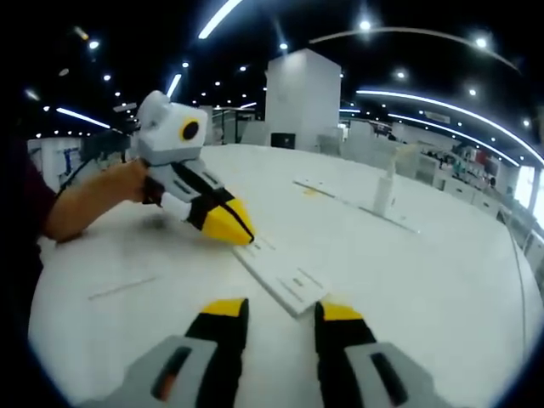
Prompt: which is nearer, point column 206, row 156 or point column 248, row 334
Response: point column 248, row 334

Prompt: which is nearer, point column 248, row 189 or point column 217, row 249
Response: point column 217, row 249

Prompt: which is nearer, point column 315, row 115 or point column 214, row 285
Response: point column 214, row 285

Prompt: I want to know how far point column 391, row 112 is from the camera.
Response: 392.1 centimeters

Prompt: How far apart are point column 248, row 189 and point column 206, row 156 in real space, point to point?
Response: 58.8 centimeters

